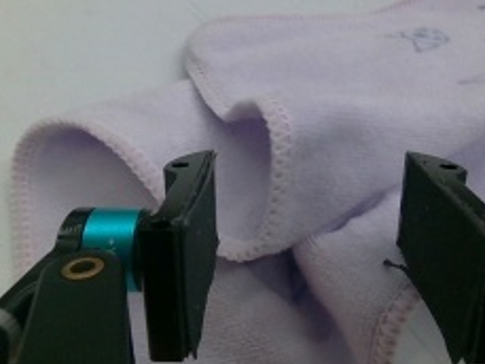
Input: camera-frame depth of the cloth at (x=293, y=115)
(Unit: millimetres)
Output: 109
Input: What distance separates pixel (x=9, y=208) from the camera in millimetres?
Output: 144
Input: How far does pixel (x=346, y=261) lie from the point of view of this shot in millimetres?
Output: 106
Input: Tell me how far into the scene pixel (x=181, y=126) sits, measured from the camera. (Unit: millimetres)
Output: 144
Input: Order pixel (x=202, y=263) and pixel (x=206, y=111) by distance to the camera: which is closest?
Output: pixel (x=202, y=263)
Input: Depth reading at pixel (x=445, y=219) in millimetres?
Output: 81
